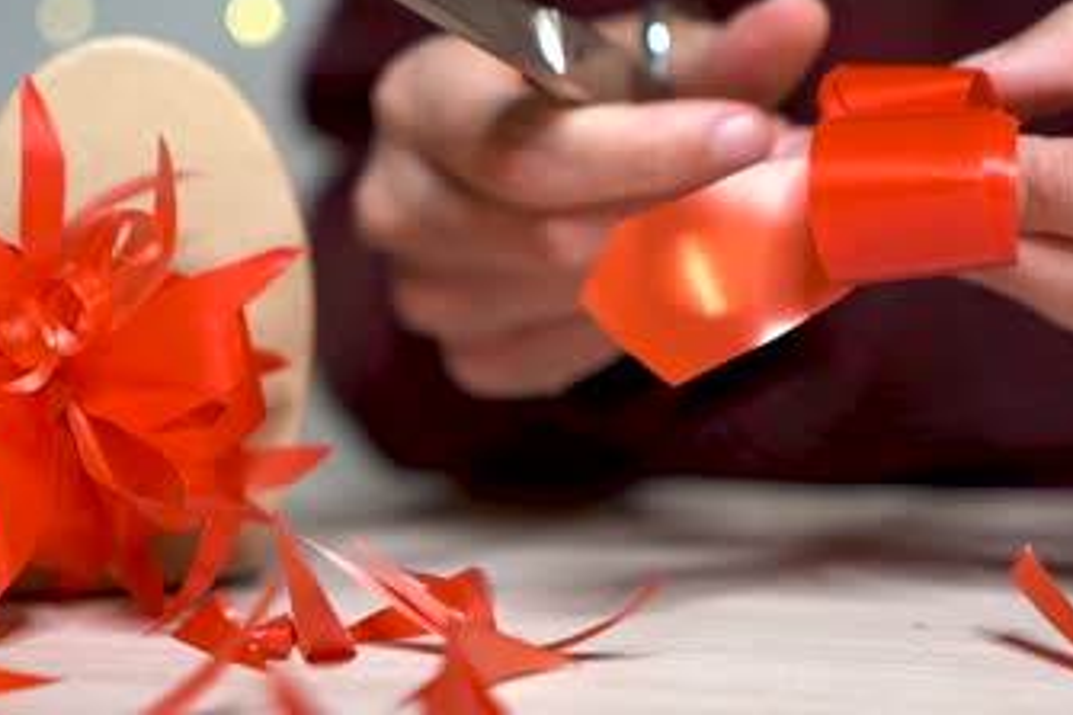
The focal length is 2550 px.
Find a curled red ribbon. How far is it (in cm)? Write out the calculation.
Pixel: (818, 219)
Opposite edges: (603, 328), (1016, 123)
Size in the image = sqrt((1016 - 603)^2 + (328 - 123)^2) = 461 px
Physical size ≈ 9.0 cm
Depth = focal length * physical size / size in the image = 2550 * 9.0 / 461 = 49.8 cm
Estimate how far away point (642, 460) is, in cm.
67.3
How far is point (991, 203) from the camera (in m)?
0.48
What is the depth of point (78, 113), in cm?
53.9
